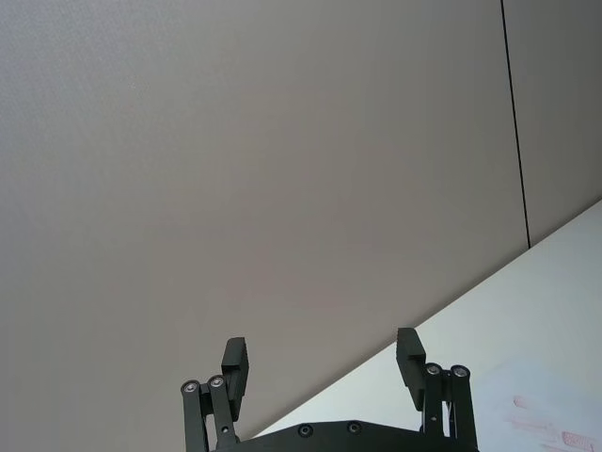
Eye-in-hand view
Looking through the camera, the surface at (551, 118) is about 54.9 cm away.
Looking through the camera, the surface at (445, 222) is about 46.1 cm away.
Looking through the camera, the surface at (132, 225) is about 28.5 cm away.
